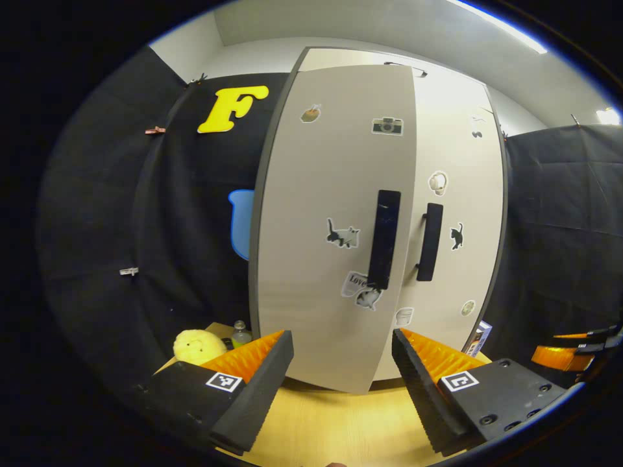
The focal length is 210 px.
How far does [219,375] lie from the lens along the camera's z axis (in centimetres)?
7.0

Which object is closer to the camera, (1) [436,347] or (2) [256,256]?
(1) [436,347]

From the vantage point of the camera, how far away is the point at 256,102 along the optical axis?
2.380 ft

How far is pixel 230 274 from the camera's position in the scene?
75.6 cm

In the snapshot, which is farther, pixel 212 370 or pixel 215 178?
pixel 215 178

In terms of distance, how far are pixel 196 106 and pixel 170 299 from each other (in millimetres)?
1030

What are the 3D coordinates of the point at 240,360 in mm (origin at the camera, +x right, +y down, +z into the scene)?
(-45, 83, 96)

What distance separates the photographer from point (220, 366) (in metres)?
0.085

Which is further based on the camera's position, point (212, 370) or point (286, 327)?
point (286, 327)

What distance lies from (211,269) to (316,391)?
620 millimetres

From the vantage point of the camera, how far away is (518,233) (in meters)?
0.488

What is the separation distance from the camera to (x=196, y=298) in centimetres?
77.2

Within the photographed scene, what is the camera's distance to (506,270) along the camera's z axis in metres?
0.528

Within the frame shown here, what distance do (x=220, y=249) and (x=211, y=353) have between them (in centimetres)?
43.1

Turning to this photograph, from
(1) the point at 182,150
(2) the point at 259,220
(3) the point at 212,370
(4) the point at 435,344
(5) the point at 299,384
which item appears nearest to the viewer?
(3) the point at 212,370

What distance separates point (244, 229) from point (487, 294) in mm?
765

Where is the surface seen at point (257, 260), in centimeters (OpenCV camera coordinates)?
(-8.3, 4.6, 30.8)

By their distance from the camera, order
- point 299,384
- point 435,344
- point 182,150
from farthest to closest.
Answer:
point 182,150 > point 299,384 > point 435,344

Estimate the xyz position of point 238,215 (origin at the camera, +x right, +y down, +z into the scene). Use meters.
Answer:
(-0.269, -0.073, 0.727)

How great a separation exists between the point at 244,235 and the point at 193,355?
506 mm

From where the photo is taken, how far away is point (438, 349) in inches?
3.56

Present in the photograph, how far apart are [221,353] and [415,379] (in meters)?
0.673

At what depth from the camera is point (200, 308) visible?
77.6 centimetres
